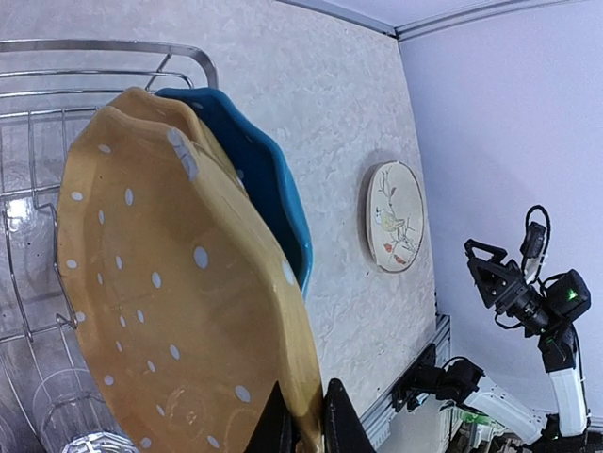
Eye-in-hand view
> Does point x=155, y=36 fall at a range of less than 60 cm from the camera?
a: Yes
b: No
a
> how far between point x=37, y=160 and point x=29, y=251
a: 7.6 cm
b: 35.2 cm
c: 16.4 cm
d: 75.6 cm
a
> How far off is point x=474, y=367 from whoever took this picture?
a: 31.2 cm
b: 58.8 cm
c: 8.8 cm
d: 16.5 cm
b
